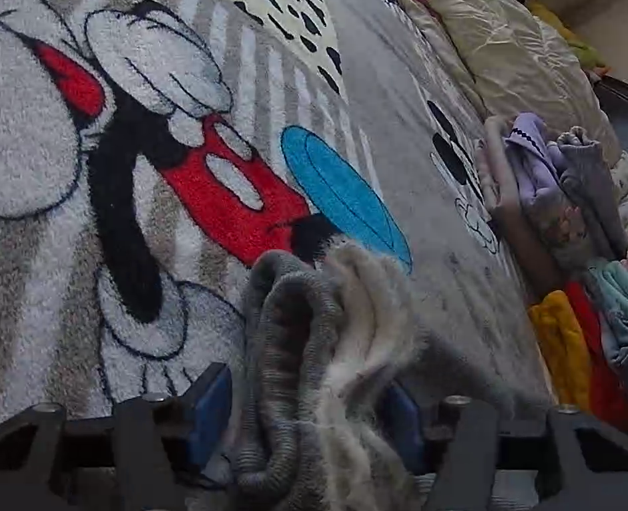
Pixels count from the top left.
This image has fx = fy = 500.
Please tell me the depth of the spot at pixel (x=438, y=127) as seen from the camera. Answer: 56.7 centimeters.
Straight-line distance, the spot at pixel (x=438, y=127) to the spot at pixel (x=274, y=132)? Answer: 37.0 centimeters.
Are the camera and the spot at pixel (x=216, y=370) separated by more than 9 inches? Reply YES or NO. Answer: NO.
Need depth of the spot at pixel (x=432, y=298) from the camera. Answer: 31.1 centimeters.
